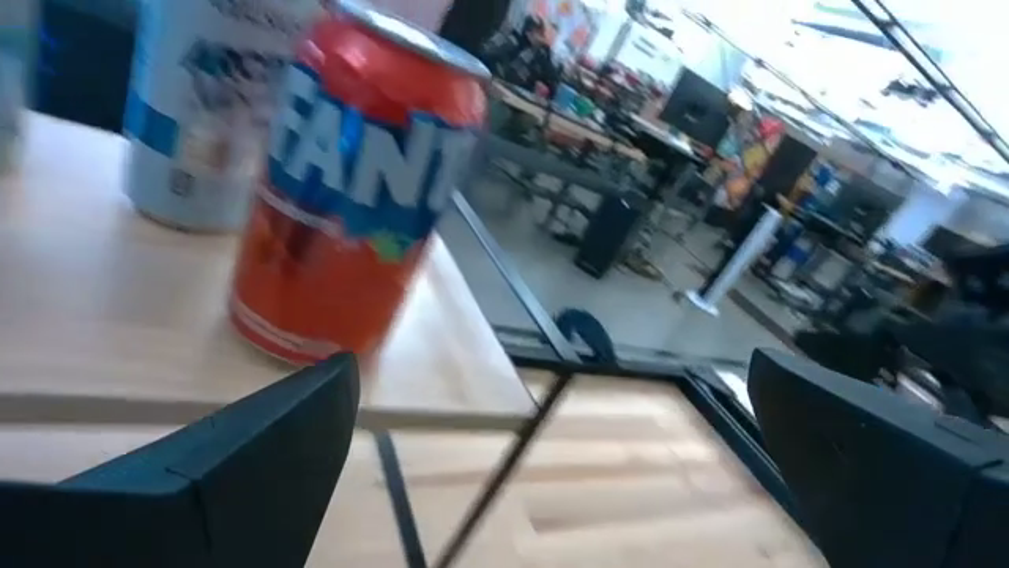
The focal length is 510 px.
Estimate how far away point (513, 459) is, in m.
0.249
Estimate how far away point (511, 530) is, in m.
0.362
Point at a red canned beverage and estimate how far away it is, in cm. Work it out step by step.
Location: (383, 101)
Edges: (268, 162), (434, 222)
Apparent size = √((434 - 268)² + (222 - 162)²) = 177 px
True size ≈ 5.5 cm
Distance from the camera = focal length · true size / apparent size = 510 · 5.5 / 177 = 15.8 cm
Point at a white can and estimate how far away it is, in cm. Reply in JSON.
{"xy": [215, 44], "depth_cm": 19.3}
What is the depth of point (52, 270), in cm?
17.7
